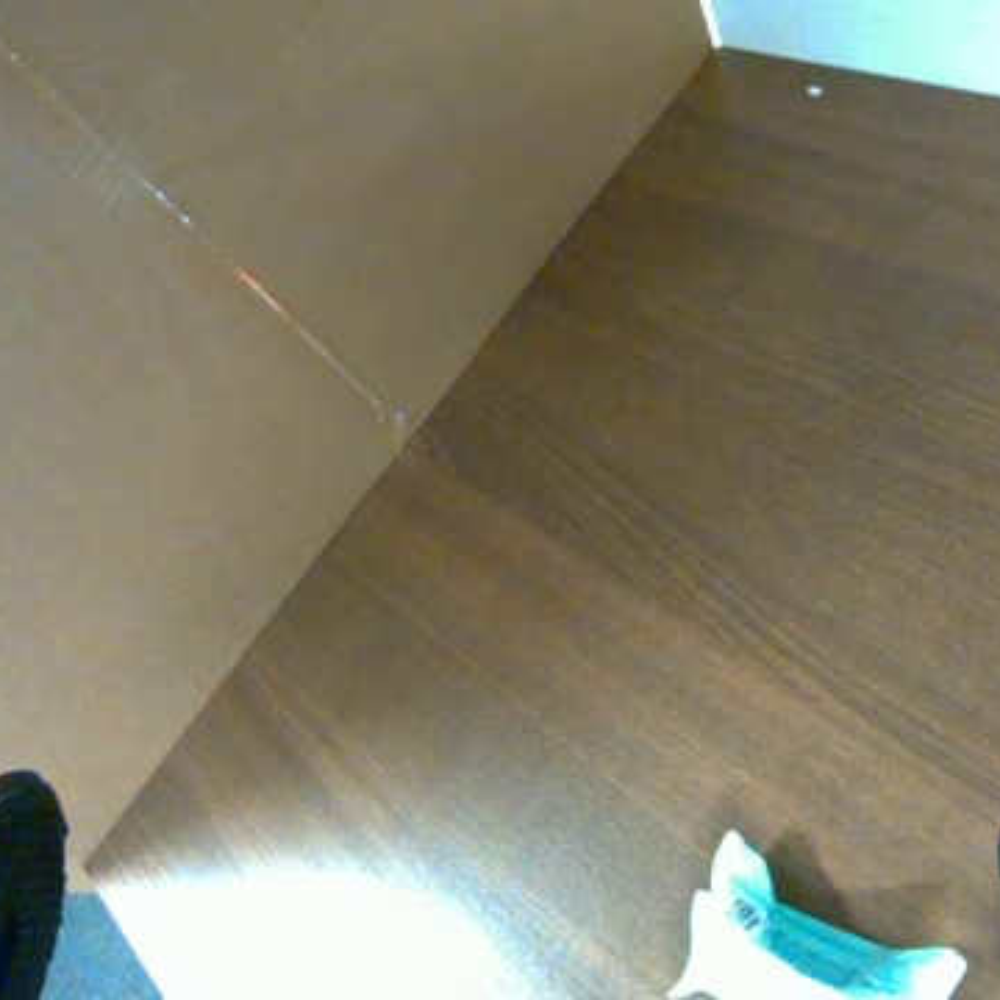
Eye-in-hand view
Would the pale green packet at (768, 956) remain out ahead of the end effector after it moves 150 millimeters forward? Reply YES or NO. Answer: YES
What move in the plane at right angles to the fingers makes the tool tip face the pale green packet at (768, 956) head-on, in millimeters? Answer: Right 90 millimeters, down 290 millimeters
